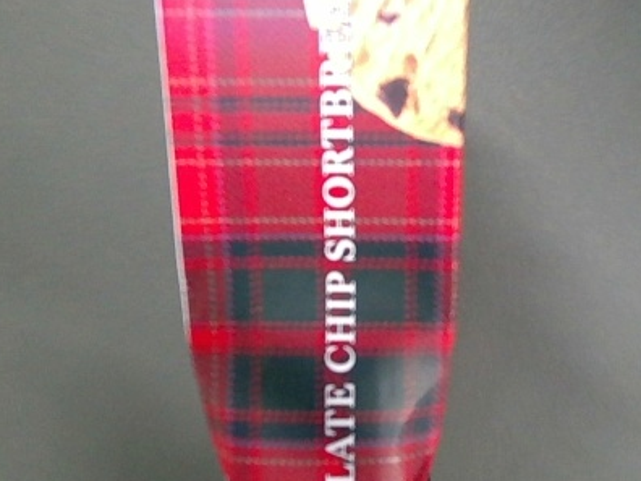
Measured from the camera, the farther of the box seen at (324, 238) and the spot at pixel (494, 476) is the spot at pixel (494, 476).
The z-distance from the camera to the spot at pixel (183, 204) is 9.2cm.
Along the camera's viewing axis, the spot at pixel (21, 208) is 24.2cm out.
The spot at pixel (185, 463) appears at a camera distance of 25.3cm.
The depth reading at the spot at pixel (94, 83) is 23.1cm.
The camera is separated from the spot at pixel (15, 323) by 25.0cm.
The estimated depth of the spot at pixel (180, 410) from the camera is 24.9cm.
